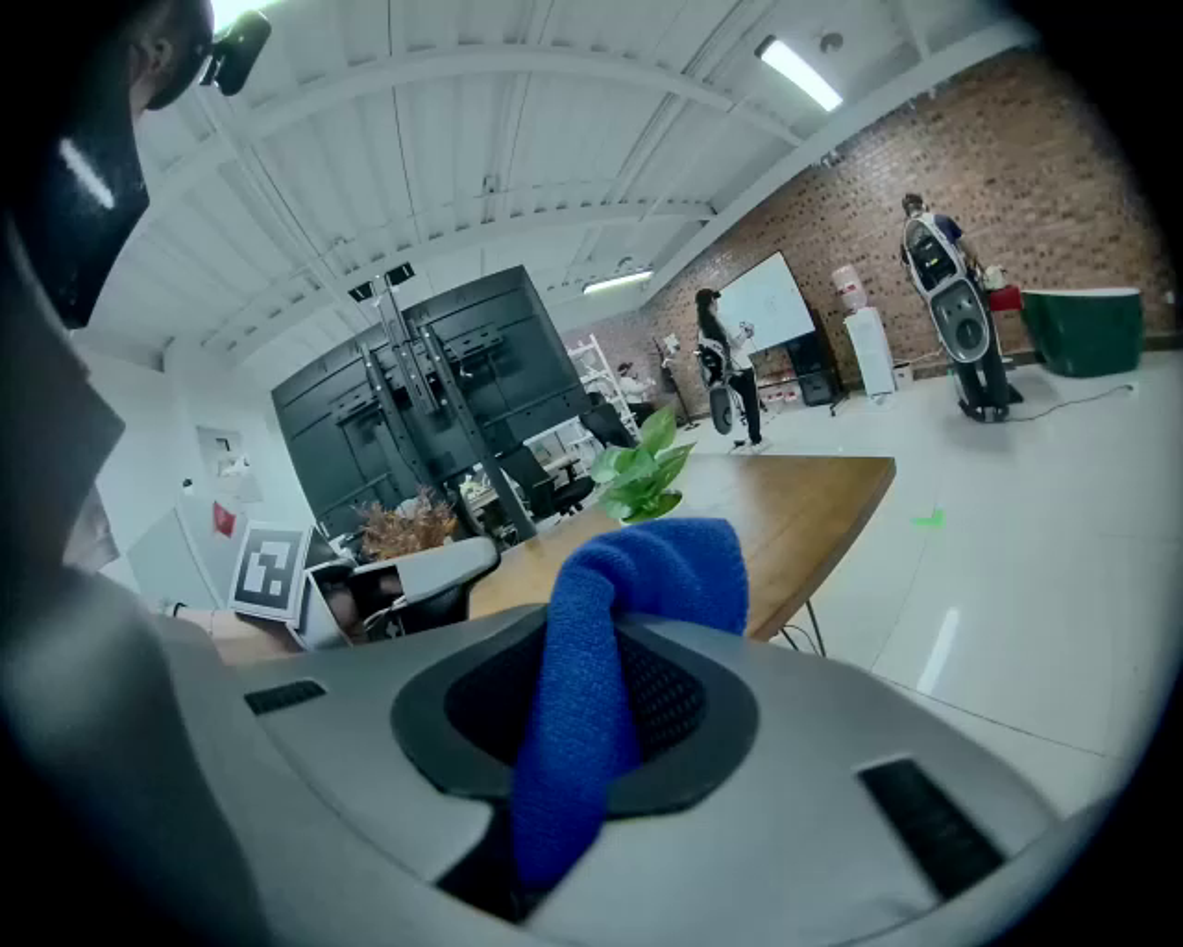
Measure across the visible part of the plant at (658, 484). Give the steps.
Physical size ≈ 10.4 cm
Edges: (629, 448), (675, 506)
Size in the image = √((675 − 629)² + (506 − 448)²) = 74 px
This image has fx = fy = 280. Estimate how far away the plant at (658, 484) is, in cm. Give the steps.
Distance = focal length × physical size ÷ size in the image = 280 × 10.4 ÷ 74 = 39.4 cm
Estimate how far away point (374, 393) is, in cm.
77.2
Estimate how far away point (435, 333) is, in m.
0.799
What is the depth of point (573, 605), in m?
0.095
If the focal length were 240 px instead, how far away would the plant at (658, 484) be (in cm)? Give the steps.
Distance = focal length × physical size ÷ size in the image = 240 × 10.4 ÷ 74 = 33.7 cm
